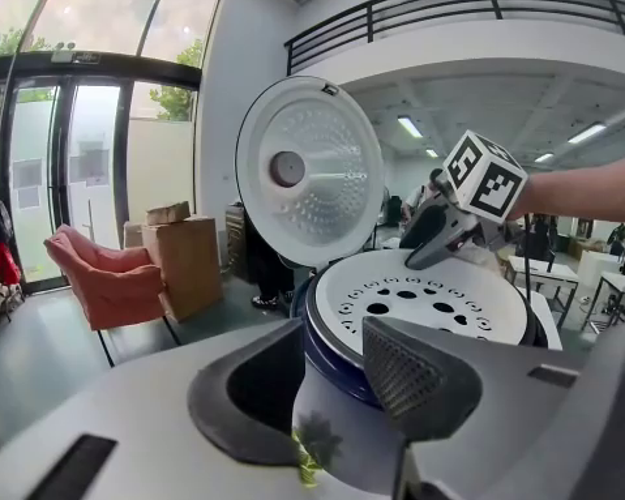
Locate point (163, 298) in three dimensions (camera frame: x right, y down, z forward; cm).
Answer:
(-127.0, 44.3, 150.0)

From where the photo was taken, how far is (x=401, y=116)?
250.6 cm

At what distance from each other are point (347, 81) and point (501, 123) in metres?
3.201

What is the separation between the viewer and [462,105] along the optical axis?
209.4 centimetres

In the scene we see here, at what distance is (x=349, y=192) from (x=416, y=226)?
4.81 inches

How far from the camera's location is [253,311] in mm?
1773

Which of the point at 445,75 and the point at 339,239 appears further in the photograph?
the point at 445,75

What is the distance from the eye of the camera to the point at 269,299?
1.851 m

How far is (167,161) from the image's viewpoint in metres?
2.135

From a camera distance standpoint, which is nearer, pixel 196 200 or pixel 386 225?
pixel 196 200

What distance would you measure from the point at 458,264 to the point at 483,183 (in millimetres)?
140

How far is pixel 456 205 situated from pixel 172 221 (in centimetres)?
166.1

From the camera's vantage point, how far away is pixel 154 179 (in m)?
2.089

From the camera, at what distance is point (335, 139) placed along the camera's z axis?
0.270 m

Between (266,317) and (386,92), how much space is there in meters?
3.348

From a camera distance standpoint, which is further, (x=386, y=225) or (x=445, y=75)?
(x=386, y=225)

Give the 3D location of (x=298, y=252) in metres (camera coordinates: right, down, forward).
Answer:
(-0.019, 0.004, 0.254)

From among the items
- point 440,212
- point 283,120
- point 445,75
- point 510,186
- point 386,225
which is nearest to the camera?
point 510,186

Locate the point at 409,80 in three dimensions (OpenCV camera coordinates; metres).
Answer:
(1.211, -2.149, 1.767)

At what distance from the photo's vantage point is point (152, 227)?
1.292 m

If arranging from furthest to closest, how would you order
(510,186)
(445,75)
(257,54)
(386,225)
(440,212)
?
(386,225) > (257,54) > (445,75) > (440,212) > (510,186)

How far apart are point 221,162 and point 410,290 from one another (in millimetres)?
2884

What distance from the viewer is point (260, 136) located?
0.638 ft
